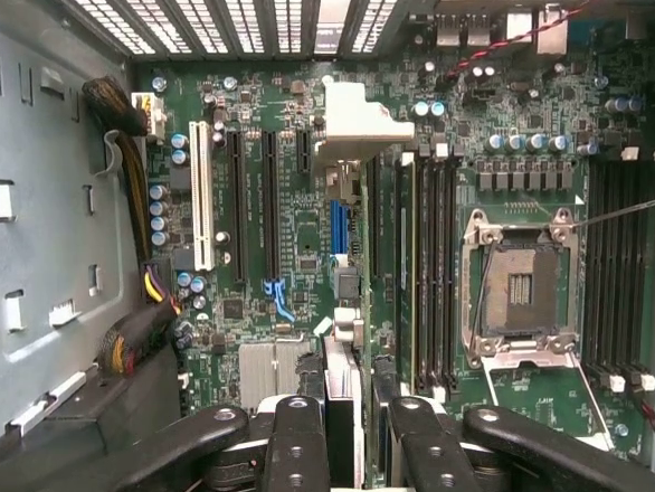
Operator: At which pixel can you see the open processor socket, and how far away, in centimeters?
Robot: column 519, row 287, 28 centimetres
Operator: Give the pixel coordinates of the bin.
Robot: I can't spot any bin.
